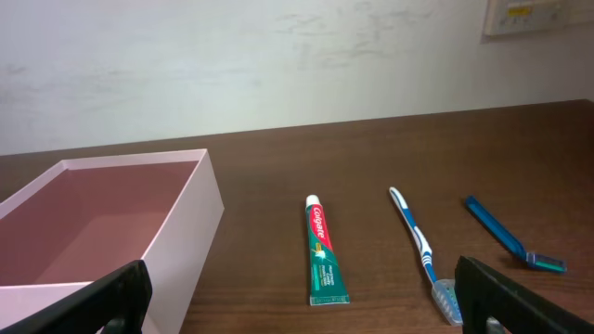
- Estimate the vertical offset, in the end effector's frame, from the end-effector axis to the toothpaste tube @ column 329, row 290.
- Move 14.3 cm down.
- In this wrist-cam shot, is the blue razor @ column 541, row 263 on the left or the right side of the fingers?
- The blue razor @ column 541, row 263? right.
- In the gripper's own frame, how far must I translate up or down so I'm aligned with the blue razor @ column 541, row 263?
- Go 12.1 cm down.
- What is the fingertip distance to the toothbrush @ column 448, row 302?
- 4.6 cm in a straight line.
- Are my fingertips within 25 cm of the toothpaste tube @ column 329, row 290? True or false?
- true
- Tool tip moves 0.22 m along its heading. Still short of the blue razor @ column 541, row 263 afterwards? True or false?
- false
